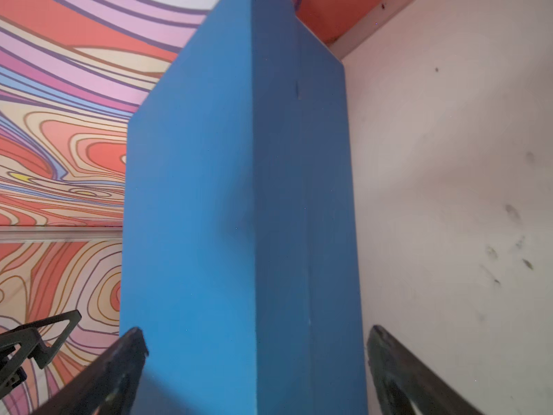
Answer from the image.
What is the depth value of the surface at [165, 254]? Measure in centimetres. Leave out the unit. 18
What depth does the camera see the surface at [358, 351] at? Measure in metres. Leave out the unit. 0.19
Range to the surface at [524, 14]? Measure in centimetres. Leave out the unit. 15
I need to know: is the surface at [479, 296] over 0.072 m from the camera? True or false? true
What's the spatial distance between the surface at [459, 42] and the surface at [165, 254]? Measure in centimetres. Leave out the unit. 26
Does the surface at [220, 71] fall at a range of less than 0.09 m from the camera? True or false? false
